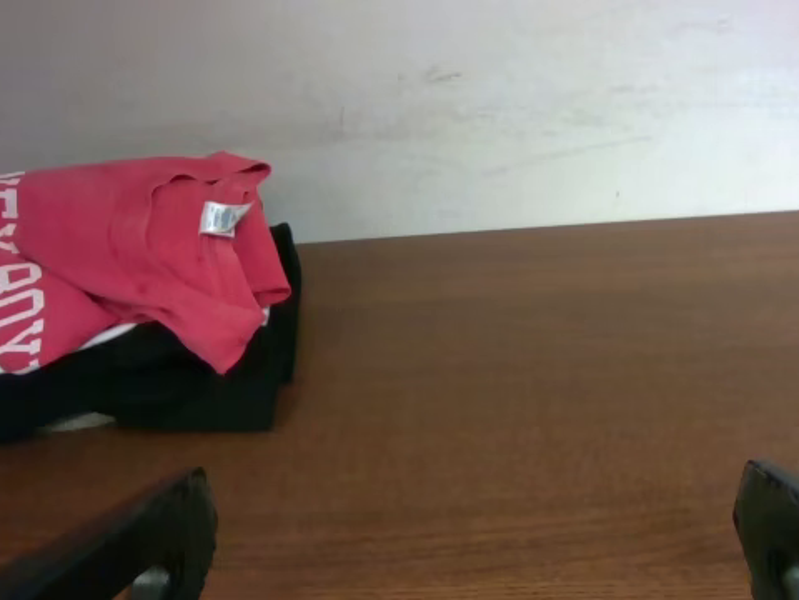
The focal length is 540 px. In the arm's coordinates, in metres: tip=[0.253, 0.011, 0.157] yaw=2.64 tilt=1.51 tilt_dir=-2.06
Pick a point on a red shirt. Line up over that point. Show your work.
Red shirt: pixel (112, 250)
Where the gripper would land: below the image
Offset right in the image ≈ -0.258 m
Offset up in the image ≈ 0.268 m
Image right, in the arm's axes = (cos(yaw), sin(yaw)) = (cos(2.64), sin(2.64)) = (-0.877, 0.481)
Image up, in the arm's axes = (-sin(yaw), cos(yaw)) = (-0.481, -0.877)
Move = offset right × image right + offset up × image up = -0.258 × (-0.877, 0.481) + 0.268 × (-0.481, -0.877) = (0.097, -0.359) m
New position = tip + move = (0.253, 0.011) + (0.097, -0.359) = (0.350, -0.348) m
Distance to move = √(0.097² + (-0.359)²) = 0.372 m
Lined up to begin with (within 0.02 m)? 0.372 ≥ 0.02, so no
